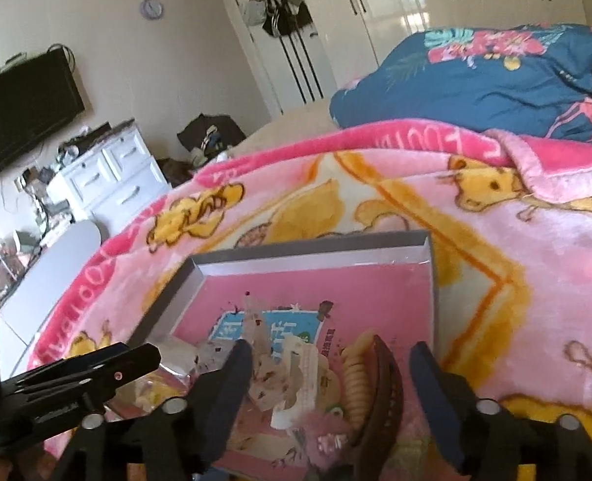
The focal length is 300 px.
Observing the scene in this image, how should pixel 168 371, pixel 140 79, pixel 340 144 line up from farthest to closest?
pixel 140 79
pixel 340 144
pixel 168 371

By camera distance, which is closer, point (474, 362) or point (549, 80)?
point (474, 362)

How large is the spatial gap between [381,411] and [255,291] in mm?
214

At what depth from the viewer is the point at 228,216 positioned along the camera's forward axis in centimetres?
55.2

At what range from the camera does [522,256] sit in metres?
0.226

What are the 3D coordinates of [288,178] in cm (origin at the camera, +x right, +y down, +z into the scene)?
(-1.5, -11.9, 56.7)

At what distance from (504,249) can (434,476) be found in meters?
0.219

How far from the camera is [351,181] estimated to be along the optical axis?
483 mm

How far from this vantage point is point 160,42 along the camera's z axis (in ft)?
6.262

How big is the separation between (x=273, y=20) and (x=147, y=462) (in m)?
3.501

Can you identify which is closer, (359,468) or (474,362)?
(359,468)

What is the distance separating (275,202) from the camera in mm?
524

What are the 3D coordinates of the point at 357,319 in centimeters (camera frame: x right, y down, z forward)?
(5.4, 6.9, 25.4)

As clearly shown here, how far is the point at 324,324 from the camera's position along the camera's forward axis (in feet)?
0.858

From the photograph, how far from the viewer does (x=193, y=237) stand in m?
0.526

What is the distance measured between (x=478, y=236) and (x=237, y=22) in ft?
11.880

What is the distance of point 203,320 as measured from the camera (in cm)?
33.3

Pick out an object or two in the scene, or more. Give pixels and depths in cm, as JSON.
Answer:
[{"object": "hair clips", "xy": [372, 391], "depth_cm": 16.5}]
